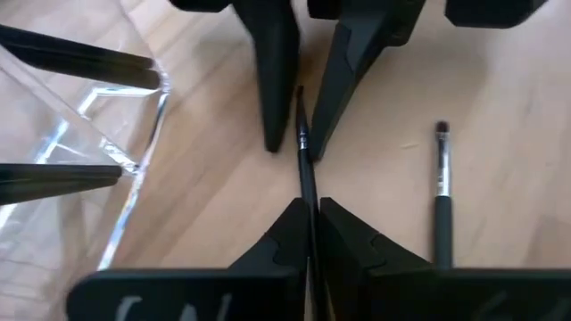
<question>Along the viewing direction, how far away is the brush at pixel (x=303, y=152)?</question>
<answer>11.7 cm</answer>
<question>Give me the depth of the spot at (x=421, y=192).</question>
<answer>10.8 cm</answer>
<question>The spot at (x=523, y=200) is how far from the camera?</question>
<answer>10.3 cm</answer>
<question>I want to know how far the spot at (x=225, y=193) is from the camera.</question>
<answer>11.4 cm</answer>
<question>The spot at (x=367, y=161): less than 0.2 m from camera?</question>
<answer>yep</answer>
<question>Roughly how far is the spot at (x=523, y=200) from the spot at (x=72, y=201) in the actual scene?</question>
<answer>17.4 cm</answer>
